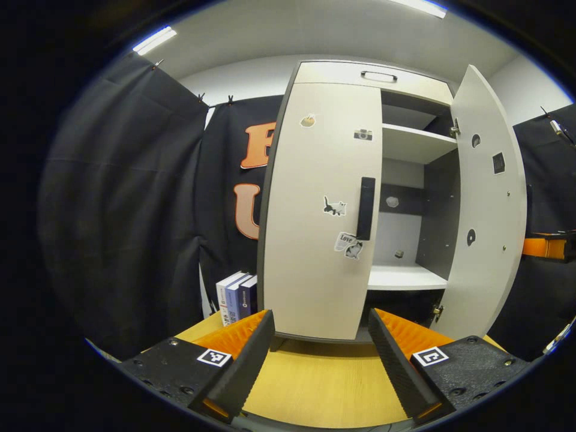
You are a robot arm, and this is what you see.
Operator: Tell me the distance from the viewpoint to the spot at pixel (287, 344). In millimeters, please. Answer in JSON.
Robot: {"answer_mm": 537}
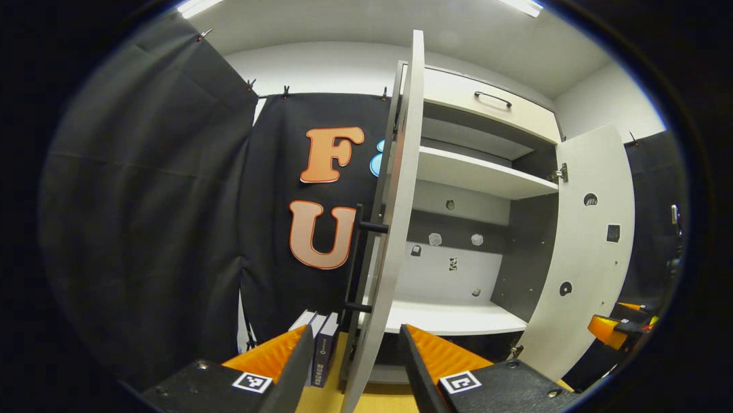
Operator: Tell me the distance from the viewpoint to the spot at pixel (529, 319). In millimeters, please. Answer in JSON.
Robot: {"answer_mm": 375}
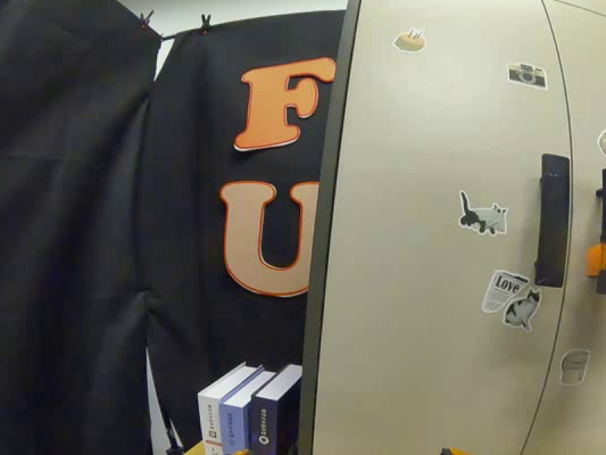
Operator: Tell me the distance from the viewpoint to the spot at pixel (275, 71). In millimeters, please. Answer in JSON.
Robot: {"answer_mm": 968}
